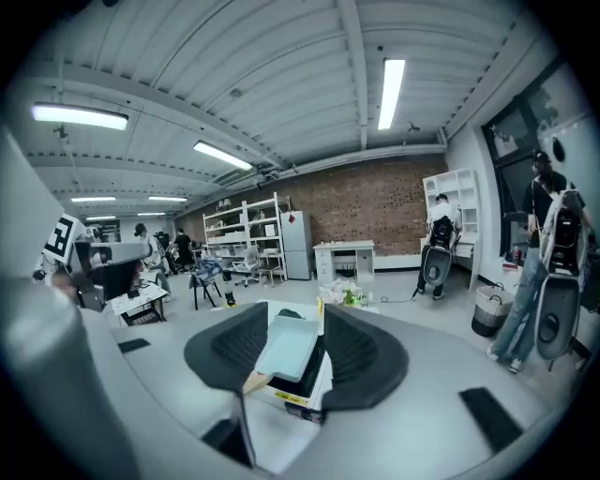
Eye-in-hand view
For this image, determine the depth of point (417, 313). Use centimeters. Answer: Roughly 140.4 cm.
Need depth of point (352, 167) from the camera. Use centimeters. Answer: Roughly 300.7 cm.
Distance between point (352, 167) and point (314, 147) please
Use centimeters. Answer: Roughly 99.5 cm.
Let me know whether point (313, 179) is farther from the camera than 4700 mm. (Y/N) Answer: N.
